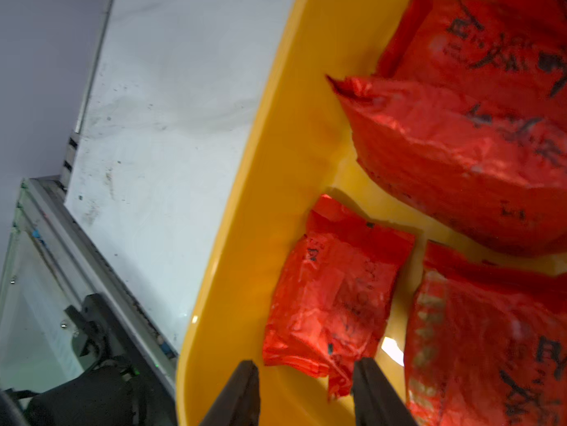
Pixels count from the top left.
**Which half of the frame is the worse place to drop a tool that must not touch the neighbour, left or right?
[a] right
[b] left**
[a]

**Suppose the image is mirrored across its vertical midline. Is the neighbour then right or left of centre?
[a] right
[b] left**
[b]

